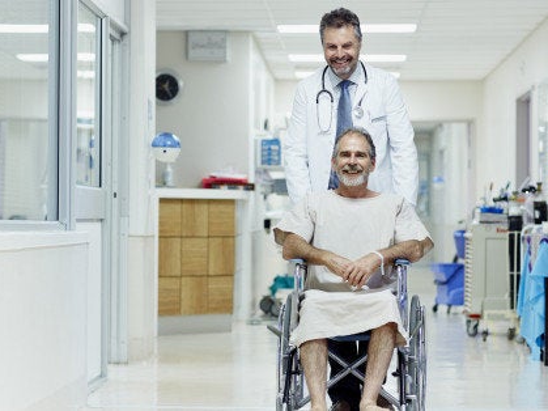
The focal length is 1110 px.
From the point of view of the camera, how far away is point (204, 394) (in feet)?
17.7

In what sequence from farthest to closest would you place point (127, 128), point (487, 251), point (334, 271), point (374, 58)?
point (374, 58) → point (487, 251) → point (127, 128) → point (334, 271)

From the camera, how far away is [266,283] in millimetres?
11349

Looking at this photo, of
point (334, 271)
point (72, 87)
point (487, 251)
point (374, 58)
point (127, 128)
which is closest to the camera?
point (334, 271)

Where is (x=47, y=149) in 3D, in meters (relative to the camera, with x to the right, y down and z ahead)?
(-0.99, -0.24, 4.89)

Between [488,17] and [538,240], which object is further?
[488,17]

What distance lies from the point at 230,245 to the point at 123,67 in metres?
2.19

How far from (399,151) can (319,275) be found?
613 millimetres

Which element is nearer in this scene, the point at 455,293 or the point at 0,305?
the point at 0,305

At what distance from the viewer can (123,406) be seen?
16.5ft

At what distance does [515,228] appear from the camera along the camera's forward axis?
8135 mm

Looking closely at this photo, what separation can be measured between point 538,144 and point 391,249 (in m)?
5.91

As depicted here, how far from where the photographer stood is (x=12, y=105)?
4375 mm

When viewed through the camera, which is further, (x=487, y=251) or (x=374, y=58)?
(x=374, y=58)

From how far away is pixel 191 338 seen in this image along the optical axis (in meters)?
8.13

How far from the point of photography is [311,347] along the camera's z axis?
3520mm

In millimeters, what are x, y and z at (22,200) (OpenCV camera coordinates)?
(-1022, -19, 4551)

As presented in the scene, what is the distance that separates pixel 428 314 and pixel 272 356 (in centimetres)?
366

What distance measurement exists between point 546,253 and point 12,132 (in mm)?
3451

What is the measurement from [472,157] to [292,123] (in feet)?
33.0

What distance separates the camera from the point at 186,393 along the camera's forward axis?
5.42 meters

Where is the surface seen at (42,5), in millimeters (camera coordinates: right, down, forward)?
(-997, -860, 4816)

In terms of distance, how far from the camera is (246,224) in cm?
946
